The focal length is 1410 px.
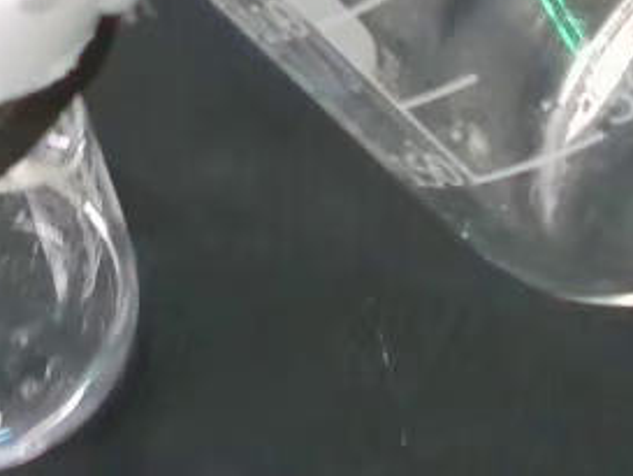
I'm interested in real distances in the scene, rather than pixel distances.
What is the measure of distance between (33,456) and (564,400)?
0.096m

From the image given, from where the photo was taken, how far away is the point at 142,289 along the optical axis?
0.269 meters

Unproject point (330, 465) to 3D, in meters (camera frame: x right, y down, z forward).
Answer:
(0.002, 0.040, 0.252)

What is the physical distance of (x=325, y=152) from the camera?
0.921 ft

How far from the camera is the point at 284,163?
0.919 feet

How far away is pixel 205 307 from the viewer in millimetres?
266

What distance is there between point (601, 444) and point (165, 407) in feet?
0.254

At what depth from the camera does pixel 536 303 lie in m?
0.265

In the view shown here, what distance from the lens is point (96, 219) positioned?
0.272 m

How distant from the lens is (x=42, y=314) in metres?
0.265

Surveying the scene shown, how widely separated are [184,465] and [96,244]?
0.155ft

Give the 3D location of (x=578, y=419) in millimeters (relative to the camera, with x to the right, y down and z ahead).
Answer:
(46, 32, 254)

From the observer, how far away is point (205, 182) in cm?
27.9

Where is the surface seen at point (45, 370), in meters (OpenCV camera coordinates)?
(-0.050, 0.025, 0.259)

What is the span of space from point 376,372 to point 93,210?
6.3cm

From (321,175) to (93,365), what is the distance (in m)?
0.059

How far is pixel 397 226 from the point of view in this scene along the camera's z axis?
0.894ft

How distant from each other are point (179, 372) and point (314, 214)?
0.041 meters
